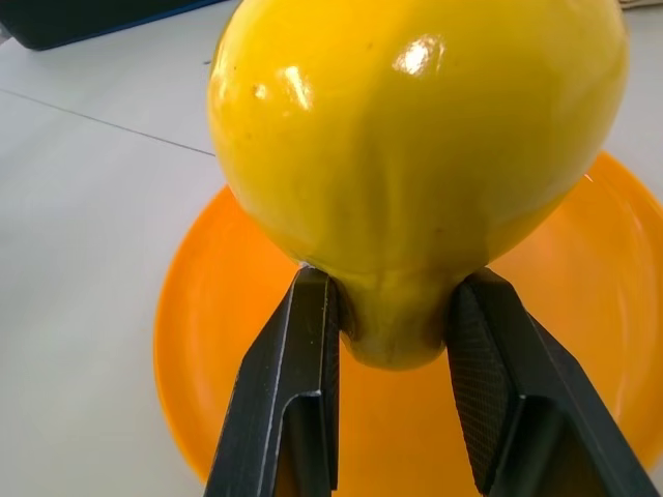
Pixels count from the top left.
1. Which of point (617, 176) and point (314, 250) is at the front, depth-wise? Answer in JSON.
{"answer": "point (314, 250)"}
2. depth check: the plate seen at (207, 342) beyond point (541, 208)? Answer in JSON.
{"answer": true}
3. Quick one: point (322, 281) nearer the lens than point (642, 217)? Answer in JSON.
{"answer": true}
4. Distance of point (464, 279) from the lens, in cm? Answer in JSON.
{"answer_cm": 7.4}
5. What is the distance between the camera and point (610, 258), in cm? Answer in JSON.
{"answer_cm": 15.5}
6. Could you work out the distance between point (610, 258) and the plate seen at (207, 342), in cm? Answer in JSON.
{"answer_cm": 16.5}
